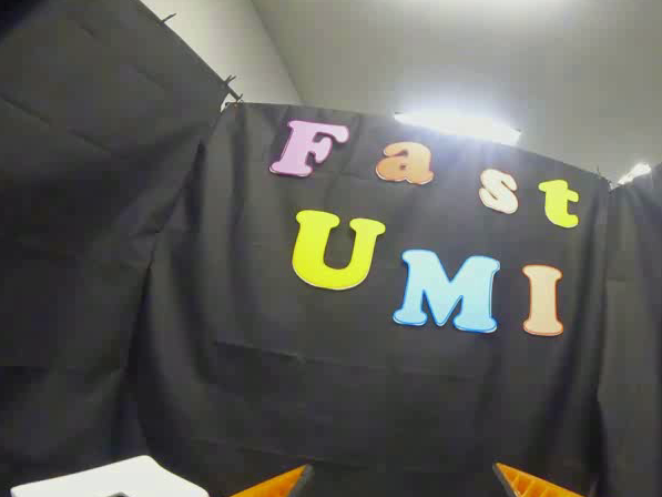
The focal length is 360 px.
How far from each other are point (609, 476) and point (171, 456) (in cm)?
144.2

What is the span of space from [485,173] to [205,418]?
1563 millimetres

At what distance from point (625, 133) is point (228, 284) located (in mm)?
3382

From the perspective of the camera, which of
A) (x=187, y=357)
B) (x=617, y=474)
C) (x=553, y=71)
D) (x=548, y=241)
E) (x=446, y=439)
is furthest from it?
(x=553, y=71)

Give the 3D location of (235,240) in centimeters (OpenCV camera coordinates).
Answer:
(-35.4, -4.6, 132.2)

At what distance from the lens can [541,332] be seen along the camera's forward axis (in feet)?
3.647

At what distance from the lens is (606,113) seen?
225.3cm

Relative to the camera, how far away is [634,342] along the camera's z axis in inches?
33.65

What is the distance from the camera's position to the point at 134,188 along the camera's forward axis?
117.0 centimetres

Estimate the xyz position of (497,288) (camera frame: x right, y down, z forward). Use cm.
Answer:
(60.0, 15.6, 121.3)

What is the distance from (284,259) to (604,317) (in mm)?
1219

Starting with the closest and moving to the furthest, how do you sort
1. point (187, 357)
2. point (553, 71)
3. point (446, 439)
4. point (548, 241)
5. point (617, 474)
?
point (617, 474)
point (446, 439)
point (187, 357)
point (548, 241)
point (553, 71)

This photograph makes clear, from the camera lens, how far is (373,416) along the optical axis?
3.408 feet

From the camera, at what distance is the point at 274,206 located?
1.406 meters

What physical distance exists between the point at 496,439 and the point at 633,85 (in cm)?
298.8

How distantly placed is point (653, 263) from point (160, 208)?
1.883 m

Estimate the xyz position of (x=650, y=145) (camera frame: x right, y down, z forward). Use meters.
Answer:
(2.744, -1.317, 2.267)

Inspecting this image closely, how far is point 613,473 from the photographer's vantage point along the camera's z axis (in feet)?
2.012

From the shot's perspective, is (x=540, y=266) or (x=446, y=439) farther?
(x=540, y=266)

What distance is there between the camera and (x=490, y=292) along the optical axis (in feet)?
3.969

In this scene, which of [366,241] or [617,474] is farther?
[366,241]

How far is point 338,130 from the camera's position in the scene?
161.2 cm
